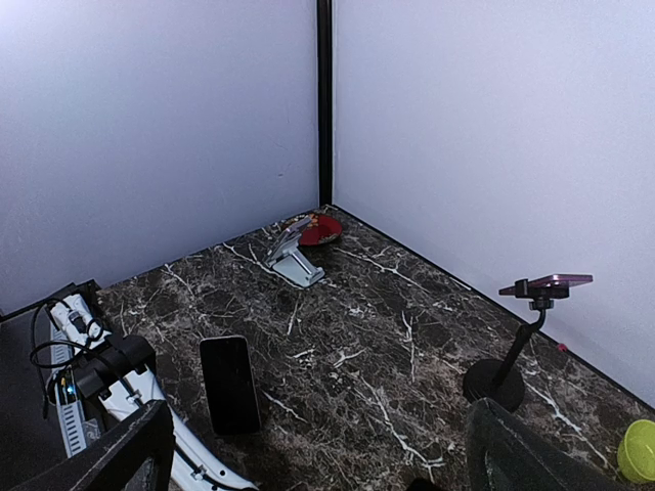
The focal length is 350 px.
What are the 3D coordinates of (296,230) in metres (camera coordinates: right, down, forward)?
(-0.044, -0.033, 0.715)

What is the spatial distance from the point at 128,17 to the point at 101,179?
0.362 meters

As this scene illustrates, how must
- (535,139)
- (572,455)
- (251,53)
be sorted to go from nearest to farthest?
(572,455) → (535,139) → (251,53)

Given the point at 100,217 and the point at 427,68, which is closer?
the point at 427,68

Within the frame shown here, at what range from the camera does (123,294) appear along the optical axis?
0.718 metres

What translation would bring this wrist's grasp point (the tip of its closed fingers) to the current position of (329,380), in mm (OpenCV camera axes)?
(18, 167, 455)

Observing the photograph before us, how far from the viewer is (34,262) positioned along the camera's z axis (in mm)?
641

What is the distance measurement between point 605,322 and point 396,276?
0.463 metres

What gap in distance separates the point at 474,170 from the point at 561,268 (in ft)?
0.863

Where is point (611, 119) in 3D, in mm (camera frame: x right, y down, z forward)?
(466, -202, 395)

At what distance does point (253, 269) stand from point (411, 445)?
51.4cm

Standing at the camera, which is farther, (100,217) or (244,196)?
(244,196)

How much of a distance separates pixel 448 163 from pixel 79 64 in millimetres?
809

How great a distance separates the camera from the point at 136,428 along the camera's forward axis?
2.91 inches

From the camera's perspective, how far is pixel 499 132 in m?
0.578

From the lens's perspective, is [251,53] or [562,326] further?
[251,53]

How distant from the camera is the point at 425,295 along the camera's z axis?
0.718 m

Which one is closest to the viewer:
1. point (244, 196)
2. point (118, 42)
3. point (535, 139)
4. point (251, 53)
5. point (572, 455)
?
point (572, 455)

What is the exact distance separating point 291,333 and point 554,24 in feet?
2.379

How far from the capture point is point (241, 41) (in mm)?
728

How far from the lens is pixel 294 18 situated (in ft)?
2.544

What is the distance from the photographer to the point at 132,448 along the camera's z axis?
0.228 feet

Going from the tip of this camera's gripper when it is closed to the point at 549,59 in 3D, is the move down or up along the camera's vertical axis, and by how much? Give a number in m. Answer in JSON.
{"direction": "up", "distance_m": 0.367}

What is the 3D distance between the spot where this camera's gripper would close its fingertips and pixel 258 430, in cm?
41.9

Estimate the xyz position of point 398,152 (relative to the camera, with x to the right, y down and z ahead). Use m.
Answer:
(0.194, -0.225, 0.809)

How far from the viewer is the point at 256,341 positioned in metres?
0.619

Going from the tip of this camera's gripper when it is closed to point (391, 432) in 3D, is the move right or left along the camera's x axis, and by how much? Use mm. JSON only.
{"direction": "right", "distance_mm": 108}
